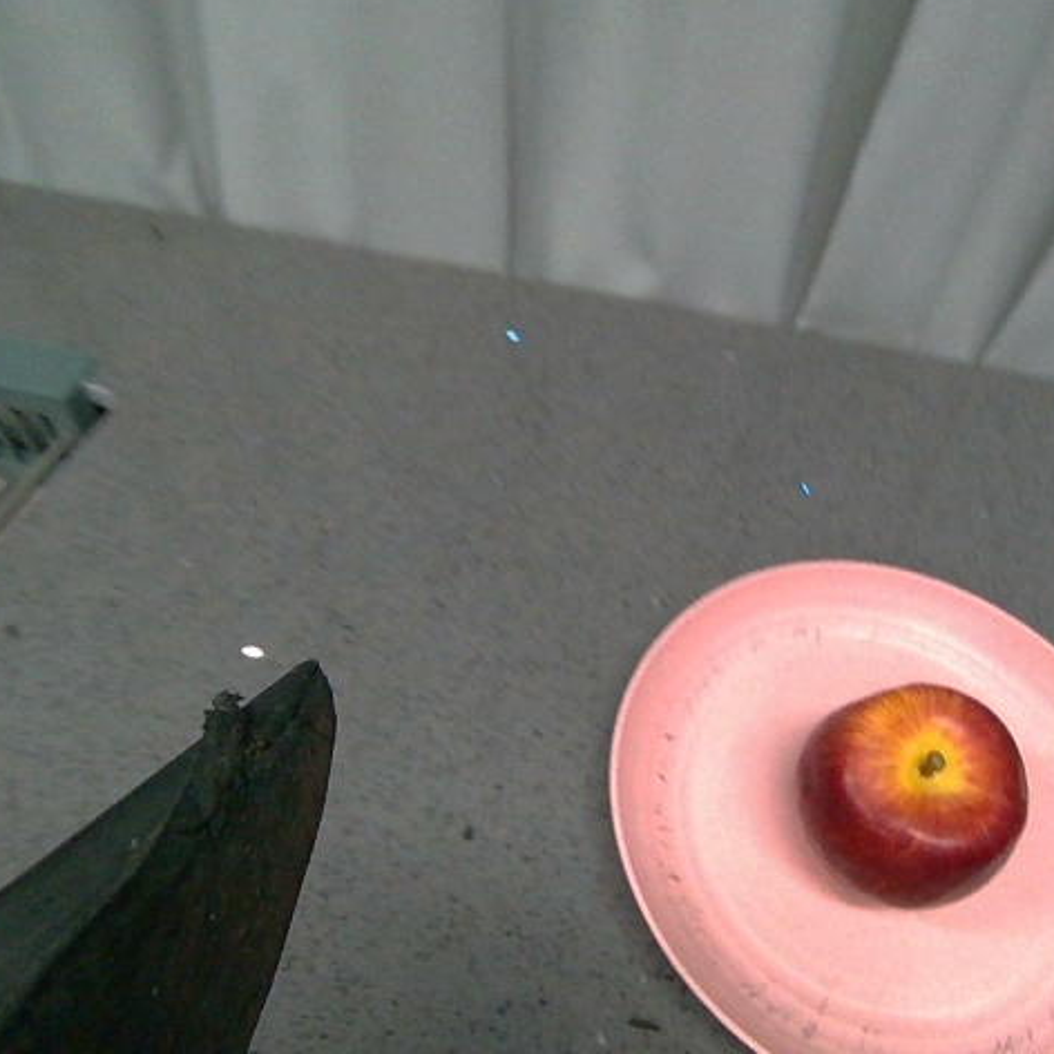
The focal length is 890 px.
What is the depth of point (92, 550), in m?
0.43
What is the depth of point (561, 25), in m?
0.50
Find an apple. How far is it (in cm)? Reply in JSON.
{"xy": [914, 773], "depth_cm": 30.5}
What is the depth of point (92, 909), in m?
0.06
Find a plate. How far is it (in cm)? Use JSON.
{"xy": [1028, 963], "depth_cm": 33.2}
